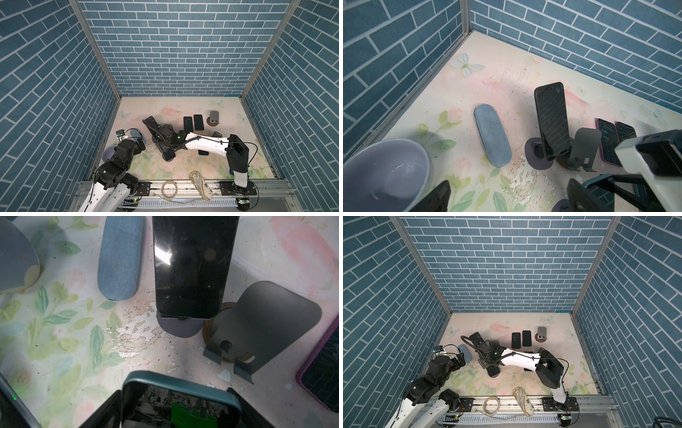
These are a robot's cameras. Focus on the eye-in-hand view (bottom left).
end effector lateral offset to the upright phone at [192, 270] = 2.0 centimetres to the right
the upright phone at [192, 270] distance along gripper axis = 5.7 centimetres
